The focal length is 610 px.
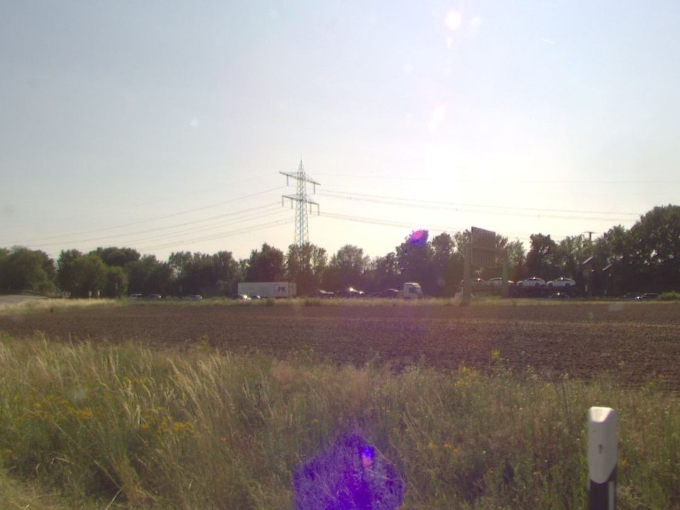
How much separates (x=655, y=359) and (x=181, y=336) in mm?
12537

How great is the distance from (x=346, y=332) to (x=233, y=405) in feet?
40.1

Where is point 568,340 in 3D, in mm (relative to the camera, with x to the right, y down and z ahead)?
(5675, 2033, 14702)

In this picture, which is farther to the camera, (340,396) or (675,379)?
(675,379)

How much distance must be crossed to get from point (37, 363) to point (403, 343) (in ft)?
25.6

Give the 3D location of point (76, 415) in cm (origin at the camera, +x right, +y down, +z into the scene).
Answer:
(-278, 165, 667)

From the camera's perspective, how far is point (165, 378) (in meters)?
8.64

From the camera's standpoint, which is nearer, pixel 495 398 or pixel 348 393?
pixel 495 398

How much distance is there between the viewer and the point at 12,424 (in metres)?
7.40

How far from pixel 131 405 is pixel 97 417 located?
801 mm

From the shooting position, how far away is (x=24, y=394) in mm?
8374

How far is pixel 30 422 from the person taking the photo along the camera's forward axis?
6763 mm

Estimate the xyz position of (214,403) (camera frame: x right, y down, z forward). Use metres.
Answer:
(-1.24, 1.43, 6.17)

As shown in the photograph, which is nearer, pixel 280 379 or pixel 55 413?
pixel 55 413

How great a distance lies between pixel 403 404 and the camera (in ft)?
20.1

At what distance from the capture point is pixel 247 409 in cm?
724

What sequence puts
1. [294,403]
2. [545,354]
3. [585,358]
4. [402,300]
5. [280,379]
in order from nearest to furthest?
1. [294,403]
2. [280,379]
3. [585,358]
4. [545,354]
5. [402,300]

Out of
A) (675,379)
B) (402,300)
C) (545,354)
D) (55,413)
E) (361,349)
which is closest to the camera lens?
(55,413)

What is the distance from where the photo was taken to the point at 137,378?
905cm

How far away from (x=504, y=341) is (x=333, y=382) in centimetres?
835

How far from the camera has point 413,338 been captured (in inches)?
659

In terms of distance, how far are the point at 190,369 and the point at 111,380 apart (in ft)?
4.37

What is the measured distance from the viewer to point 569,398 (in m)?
5.33
